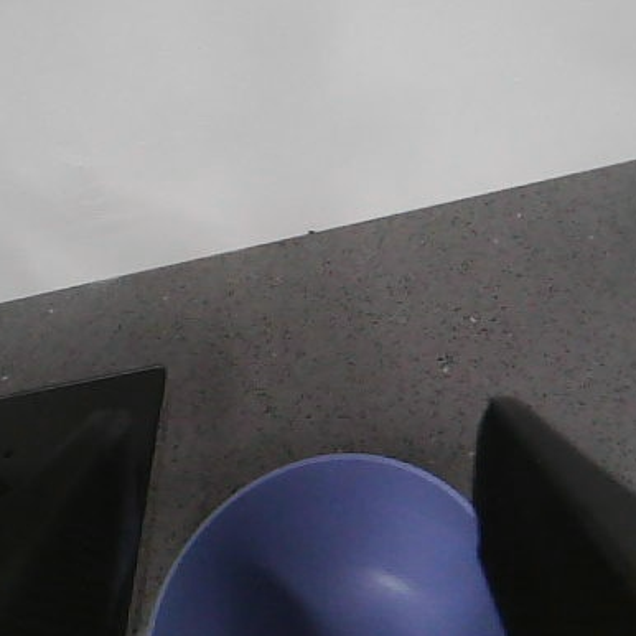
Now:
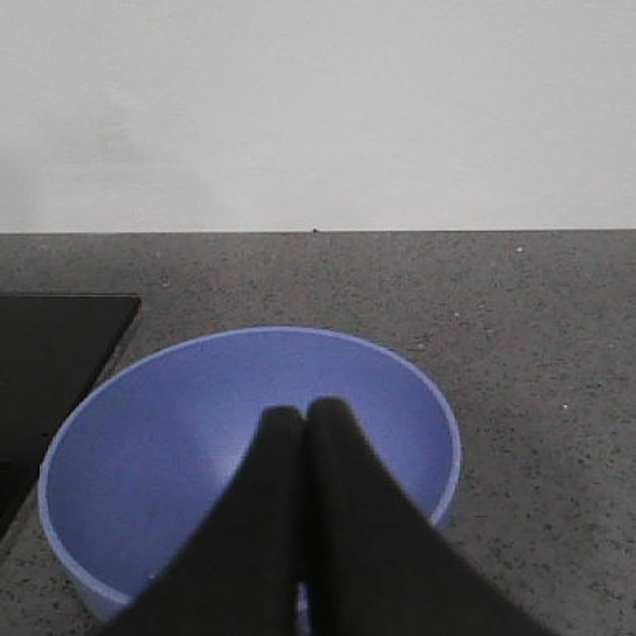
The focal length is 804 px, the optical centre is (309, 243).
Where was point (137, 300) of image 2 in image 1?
[162, 370]
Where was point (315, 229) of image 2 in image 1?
[311, 231]
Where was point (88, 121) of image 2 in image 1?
[55, 187]
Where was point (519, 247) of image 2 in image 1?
[518, 213]
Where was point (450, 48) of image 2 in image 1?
[407, 37]
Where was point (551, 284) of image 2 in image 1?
[558, 258]
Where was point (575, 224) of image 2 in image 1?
[569, 168]
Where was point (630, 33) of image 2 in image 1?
out of view
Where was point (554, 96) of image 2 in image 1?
[525, 57]
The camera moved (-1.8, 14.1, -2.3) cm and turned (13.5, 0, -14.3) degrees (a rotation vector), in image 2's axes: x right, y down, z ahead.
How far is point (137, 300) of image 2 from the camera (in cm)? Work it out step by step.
In image 1: (162, 370)
Lens distortion: small
With the camera's turn undone = (162, 370) rotated by (-13.5, 0, 14.3) degrees = (100, 529)
Shift in y = 529 - 300 = 229 px
Pixels from centre = 529 - 243 = 286 px
Depth = (focal length * move down - pixels from centre * move ahead) / shift = (804 * 14.1 - 286 * (-2.3)) / 229 = (11336.4 - (-657.8)) / 229 = 11994.2 / 229 = 52.4 cm
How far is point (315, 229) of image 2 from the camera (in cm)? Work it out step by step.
In image 1: (311, 231)
Lens distortion: small
With the camera's turn undone = (311, 231) rotated by (-13.5, 0, 14.3) degrees = (290, 422)
Shift in y = 422 - 229 = 193 px
Pixels from centre = 422 - 243 = 179 px
Depth = (focal length * move down - pixels from centre * move ahead) / shift = (804 * 14.1 - 179 * (-2.3)) / 193 = (11336.4 - (-411.7)) / 193 = 11748.1 / 193 = 60.9 cm
